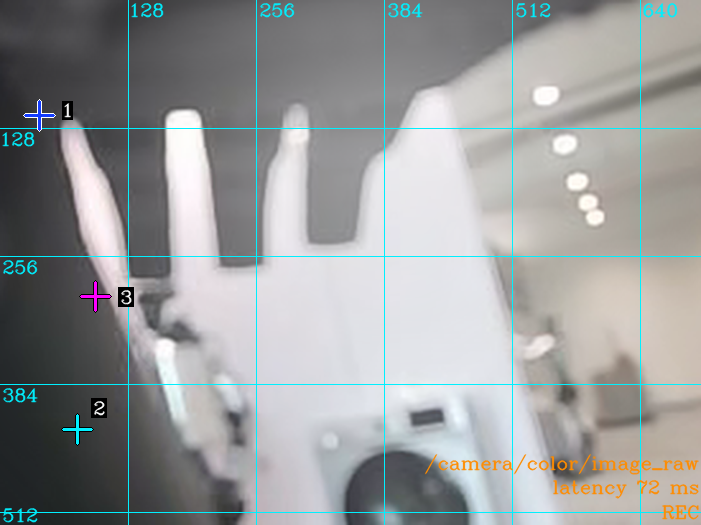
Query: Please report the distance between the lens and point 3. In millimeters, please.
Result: 69
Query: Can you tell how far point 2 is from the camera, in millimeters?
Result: 66
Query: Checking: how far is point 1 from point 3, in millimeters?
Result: 18
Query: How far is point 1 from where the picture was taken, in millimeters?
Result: 67
